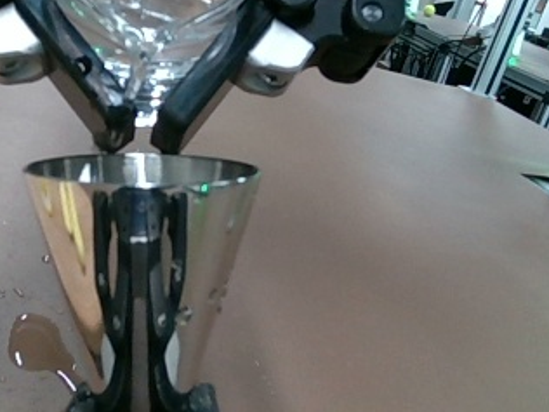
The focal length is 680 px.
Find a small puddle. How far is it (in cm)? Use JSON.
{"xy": [33, 345], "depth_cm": 30.0}
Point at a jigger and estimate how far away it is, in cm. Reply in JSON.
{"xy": [141, 240], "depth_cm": 11.9}
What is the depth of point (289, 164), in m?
0.641
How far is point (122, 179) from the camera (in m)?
0.149
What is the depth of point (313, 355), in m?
0.349
